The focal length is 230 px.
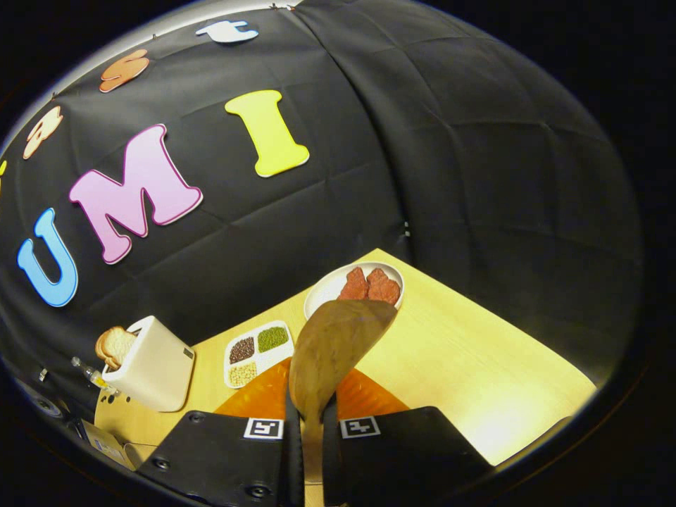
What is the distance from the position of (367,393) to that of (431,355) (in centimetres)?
25.3

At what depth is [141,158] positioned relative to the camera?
1.296ft

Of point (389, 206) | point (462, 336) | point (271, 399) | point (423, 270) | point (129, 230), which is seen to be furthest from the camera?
point (423, 270)

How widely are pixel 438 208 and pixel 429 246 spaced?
19.0cm

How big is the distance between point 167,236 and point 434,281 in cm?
68.3

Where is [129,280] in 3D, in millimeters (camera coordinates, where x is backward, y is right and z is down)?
(-454, -621, 89)

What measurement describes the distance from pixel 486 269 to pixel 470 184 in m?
0.339

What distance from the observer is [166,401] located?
10.11 inches

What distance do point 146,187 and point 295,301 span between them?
1.827 feet

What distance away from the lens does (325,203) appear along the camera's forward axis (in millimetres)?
704

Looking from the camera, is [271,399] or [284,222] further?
[284,222]

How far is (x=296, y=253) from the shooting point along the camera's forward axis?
27.48 inches

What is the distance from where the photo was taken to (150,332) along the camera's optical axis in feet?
1.099

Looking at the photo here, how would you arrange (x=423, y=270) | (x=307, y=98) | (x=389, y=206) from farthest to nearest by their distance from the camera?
(x=423, y=270) > (x=389, y=206) > (x=307, y=98)

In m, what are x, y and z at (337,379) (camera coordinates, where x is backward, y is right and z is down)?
(-0.082, 0.002, 0.060)

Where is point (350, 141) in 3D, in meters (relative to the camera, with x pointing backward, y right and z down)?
(-0.687, 0.055, -0.436)

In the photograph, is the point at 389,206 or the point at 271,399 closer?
the point at 271,399

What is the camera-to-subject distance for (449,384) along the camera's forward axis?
0.749ft

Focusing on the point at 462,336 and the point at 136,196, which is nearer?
the point at 462,336

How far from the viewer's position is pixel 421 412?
0.063 m

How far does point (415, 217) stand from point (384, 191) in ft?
0.541

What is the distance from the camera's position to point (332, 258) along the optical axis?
2.508 feet

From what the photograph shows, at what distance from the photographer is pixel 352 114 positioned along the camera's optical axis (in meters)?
0.664
